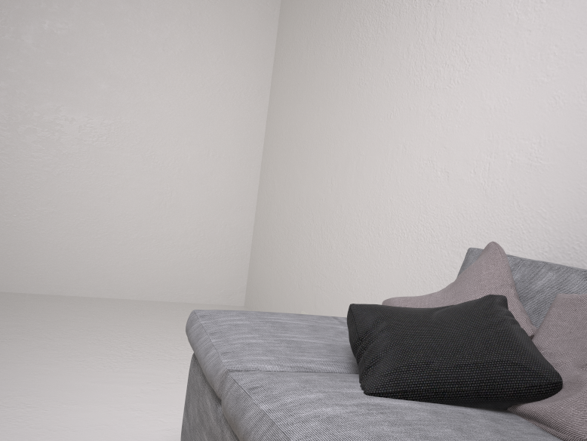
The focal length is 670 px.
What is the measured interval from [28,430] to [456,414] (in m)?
1.54

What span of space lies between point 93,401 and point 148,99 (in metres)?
2.90

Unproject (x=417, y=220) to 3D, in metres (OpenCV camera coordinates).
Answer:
(0.56, 0.00, 3.01)

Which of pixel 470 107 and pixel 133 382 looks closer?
pixel 470 107

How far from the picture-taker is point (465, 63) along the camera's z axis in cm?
278

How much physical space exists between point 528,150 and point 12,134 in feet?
12.0

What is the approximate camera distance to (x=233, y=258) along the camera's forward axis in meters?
5.29

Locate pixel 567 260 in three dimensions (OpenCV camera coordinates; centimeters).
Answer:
(88, 13, 213)

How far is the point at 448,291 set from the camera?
1843 mm

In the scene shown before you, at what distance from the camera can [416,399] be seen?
4.36 feet

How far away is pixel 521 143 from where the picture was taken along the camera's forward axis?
2393mm

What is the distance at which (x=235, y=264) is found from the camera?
5.30 meters

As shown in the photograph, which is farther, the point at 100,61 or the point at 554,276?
the point at 100,61

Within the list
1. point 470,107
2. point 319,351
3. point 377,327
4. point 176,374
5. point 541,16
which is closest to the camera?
point 377,327

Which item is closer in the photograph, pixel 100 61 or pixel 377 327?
pixel 377 327

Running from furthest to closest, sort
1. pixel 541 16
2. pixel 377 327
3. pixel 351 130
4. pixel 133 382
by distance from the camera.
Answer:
pixel 351 130, pixel 133 382, pixel 541 16, pixel 377 327

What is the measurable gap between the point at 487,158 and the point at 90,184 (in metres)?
3.21

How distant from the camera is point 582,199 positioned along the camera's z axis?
2091 mm

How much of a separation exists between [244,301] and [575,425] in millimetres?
4241

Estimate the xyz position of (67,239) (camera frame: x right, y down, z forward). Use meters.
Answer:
(-1.62, 0.14, 4.86)

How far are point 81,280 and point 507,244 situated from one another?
3422 millimetres

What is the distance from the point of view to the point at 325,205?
158 inches

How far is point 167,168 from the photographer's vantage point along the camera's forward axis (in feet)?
16.6
